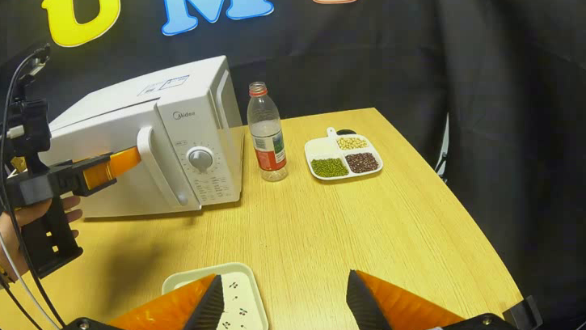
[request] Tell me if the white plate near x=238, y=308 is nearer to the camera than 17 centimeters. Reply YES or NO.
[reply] NO.
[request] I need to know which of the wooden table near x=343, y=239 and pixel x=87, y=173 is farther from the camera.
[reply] The wooden table near x=343, y=239.
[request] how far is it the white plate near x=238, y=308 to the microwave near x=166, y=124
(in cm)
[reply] 33.1 centimeters.
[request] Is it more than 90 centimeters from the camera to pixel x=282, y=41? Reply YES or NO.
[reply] NO.
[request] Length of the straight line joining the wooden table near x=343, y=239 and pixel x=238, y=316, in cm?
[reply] 21.6 centimeters.
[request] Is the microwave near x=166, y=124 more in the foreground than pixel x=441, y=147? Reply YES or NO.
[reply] YES.
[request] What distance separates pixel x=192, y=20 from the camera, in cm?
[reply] 56.5 centimeters.
